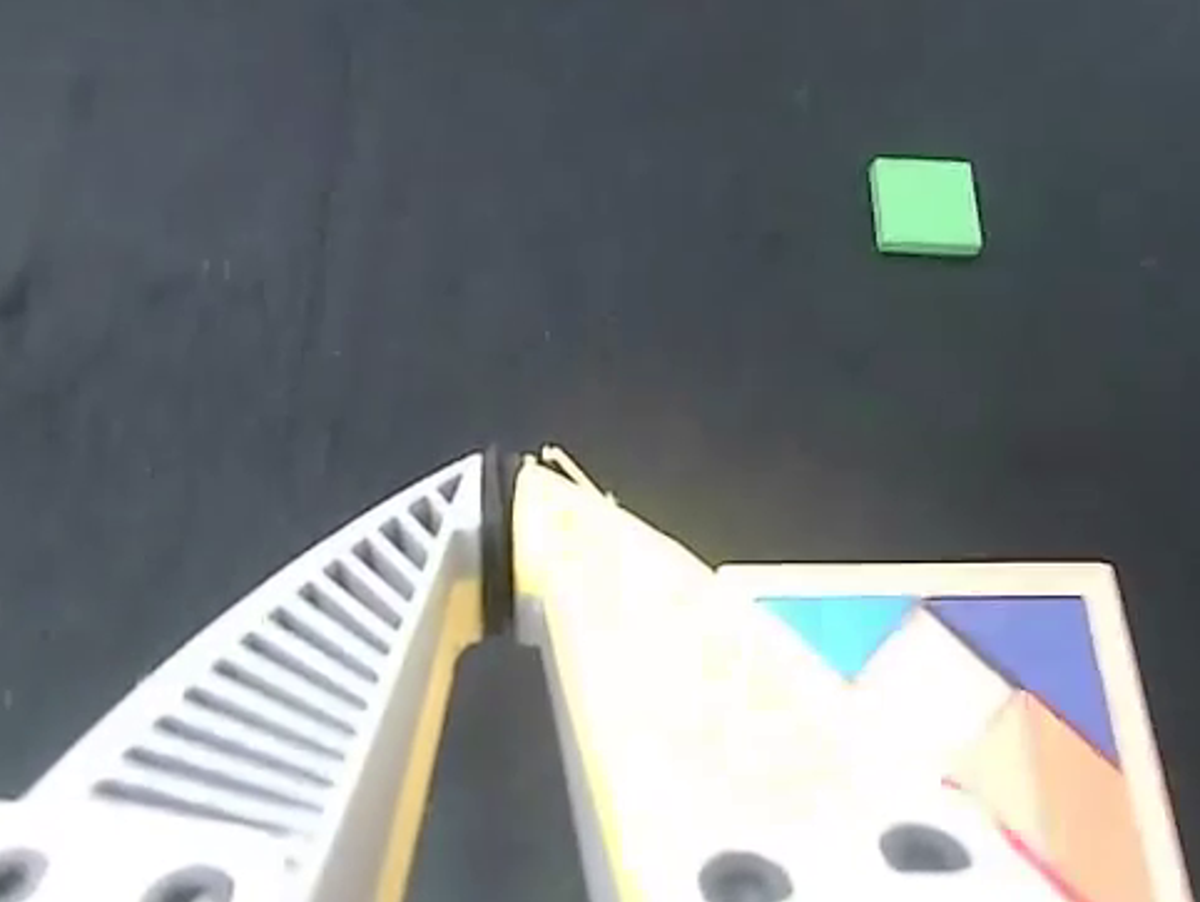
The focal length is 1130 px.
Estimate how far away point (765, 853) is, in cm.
7.4
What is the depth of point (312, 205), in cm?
41.2
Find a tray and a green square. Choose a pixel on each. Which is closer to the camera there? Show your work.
Tray: pixel (1119, 644), depth ≈ 34.9 cm
Green square: pixel (927, 203), depth ≈ 41.5 cm
Depths: 34.9 < 41.5
Closer: tray
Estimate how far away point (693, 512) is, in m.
0.367
